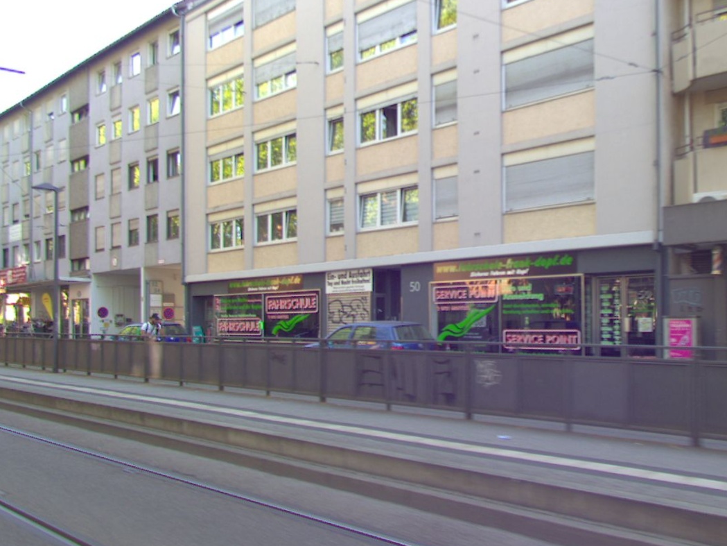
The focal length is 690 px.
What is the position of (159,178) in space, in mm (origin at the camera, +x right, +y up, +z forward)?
(-10704, 4848, 38628)

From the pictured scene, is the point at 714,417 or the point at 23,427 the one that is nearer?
the point at 714,417

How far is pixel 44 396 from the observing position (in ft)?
38.9

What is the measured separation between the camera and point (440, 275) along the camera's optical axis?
822 inches

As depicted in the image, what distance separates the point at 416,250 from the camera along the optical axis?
21.5 meters

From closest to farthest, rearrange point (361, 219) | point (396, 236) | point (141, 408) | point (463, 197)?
point (141, 408), point (463, 197), point (396, 236), point (361, 219)

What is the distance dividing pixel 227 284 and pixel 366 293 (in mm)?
8315

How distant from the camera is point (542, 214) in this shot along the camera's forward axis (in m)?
18.1

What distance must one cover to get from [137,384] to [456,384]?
8.63 metres

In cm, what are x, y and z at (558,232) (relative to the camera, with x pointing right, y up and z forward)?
(512, 104, 1770)

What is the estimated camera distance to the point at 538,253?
58.9 ft

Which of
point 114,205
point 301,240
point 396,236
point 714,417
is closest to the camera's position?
point 714,417

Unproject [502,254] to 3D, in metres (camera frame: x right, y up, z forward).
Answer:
(3.86, 0.49, 18.84)

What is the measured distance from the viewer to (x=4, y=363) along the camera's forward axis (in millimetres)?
20936

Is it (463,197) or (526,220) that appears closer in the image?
(526,220)

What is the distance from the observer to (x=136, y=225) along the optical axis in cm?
3595

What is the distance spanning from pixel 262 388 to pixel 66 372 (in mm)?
7955

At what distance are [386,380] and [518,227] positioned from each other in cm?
1039

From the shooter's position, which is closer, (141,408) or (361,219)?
(141,408)

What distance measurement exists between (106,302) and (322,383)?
32882 millimetres

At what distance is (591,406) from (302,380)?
500 centimetres

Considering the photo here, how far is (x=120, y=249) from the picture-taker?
37091mm

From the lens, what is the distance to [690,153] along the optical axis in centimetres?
1483
